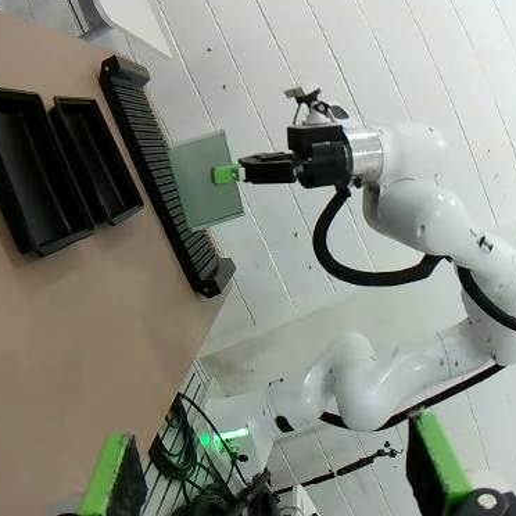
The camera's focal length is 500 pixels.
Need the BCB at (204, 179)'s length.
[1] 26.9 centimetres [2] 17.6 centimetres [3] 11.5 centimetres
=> 3
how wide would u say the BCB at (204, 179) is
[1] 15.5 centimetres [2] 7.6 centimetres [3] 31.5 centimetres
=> 2
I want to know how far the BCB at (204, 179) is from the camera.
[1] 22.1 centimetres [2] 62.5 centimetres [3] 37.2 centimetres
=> 2
